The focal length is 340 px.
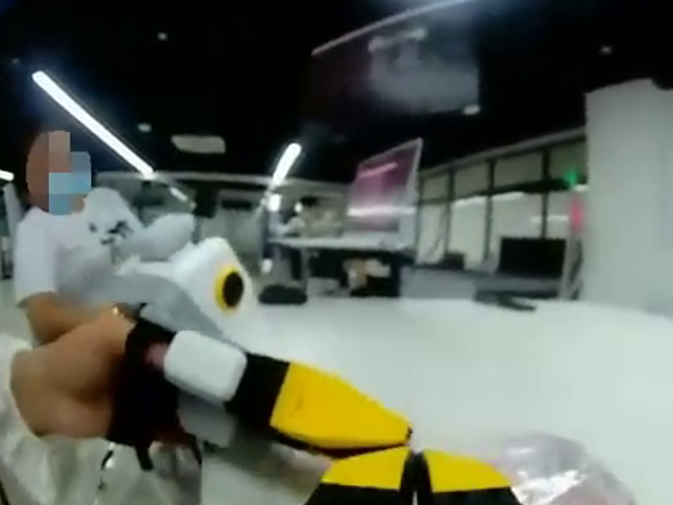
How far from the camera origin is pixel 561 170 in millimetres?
3344

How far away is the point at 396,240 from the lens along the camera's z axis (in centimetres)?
75.5

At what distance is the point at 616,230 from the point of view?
210.7cm

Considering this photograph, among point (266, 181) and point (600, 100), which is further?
point (266, 181)

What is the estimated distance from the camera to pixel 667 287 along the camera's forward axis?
167.1cm

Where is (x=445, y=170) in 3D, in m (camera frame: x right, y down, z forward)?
(1.645, -1.310, 5.070)

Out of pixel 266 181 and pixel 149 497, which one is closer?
pixel 149 497

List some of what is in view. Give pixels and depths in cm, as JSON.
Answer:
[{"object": "single resealable bag", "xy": [556, 478], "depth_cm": 10.4}]

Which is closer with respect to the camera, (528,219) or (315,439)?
(315,439)

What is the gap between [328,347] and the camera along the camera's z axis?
394 mm

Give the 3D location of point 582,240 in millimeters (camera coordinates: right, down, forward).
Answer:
(2055, -159, 2385)

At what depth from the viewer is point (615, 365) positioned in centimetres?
30.8

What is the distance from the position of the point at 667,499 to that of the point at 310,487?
0.19 m

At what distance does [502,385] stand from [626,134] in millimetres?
3083

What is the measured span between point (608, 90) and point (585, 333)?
304.9 cm

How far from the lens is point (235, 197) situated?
5518 millimetres

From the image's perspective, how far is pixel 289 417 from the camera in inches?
4.55

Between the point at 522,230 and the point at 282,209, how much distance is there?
11.903 ft
